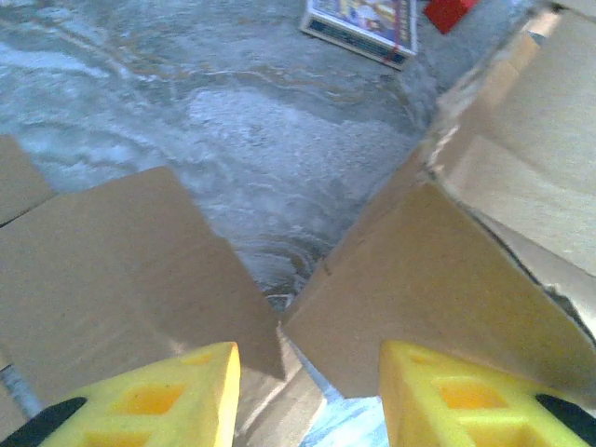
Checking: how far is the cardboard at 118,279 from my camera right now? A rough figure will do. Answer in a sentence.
I'd estimate 7 inches.
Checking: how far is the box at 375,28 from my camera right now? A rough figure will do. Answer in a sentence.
I'd estimate 10 inches.
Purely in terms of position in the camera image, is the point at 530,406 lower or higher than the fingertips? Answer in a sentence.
The point at 530,406 is lower in the camera image.
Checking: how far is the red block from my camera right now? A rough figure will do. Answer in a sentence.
I'd estimate 12 inches.
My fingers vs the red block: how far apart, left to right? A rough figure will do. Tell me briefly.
5 inches right.
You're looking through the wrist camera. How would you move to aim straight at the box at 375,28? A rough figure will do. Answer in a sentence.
Slide 2 inches right and 3 inches up.
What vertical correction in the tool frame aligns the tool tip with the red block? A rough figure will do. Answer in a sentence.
Shift 4 inches up to line up.
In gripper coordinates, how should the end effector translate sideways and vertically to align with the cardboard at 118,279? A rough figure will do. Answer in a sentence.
The gripper should go 4 inches left and 1 inch down.
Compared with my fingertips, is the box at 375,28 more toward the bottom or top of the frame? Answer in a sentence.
The box at 375,28 is closer to the top edge than the fingertips.
